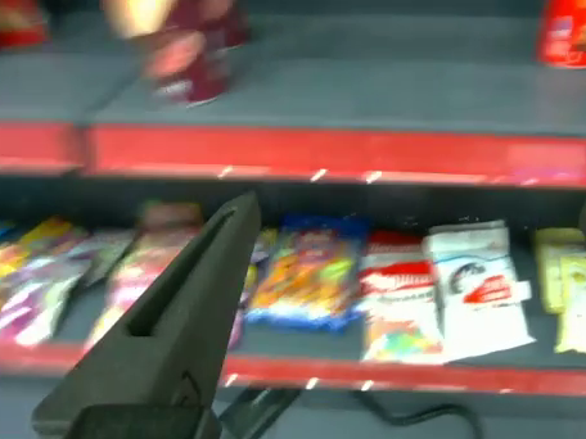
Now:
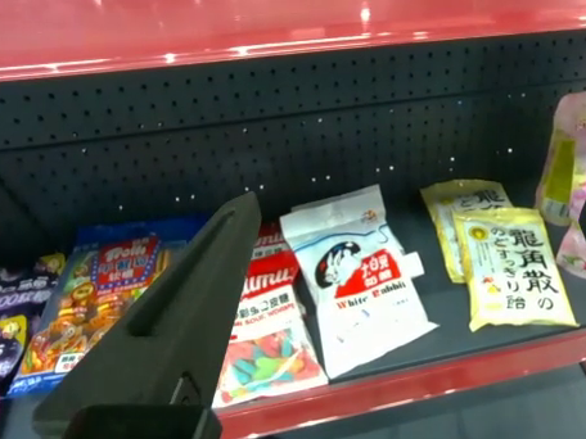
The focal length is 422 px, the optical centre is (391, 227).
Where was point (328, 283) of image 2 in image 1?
[459, 290]
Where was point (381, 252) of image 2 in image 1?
[500, 276]
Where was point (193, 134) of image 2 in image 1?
hidden
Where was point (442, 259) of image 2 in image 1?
[542, 292]
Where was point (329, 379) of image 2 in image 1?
[446, 361]
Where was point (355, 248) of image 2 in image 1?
[481, 269]
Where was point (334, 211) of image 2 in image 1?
[469, 238]
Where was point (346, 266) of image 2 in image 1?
[472, 281]
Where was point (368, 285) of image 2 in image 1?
[487, 299]
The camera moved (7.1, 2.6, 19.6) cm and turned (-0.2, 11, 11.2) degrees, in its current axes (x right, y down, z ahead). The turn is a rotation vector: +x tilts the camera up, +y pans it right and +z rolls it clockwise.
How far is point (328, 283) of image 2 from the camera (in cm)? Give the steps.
Same point in image 1: (459, 290)
Lens distortion: small
Without the rotation = (459, 290) rotated by (0.2, -11, -11.2) degrees = (388, 281)
Disparity in x = 388 - 328 = 60 px
Pixels from centre = 388 - 391 = -3 px
Depth = (focal length × move right - pixels from centre × move ahead) / disparity = (422 × 7.1 - (-3) × 19.6) / 60 = (2996.2 - (-58.8)) / 60 = 3055 / 60 = 50.9 cm
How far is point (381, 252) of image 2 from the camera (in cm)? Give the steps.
Same point in image 1: (500, 276)
Lens distortion: small
Without the rotation = (500, 276) rotated by (0.2, -11, -11.2) degrees = (424, 259)
Disparity in x = 424 - 381 = 43 px
Pixels from centre = 424 - 391 = 33 px
Depth = (focal length × move right - pixels from centre × move ahead) / disparity = (422 × 7.1 - 33 × 19.6) / 43 = (2996.2 - 646.8) / 43 = 2349.4 / 43 = 54.6 cm
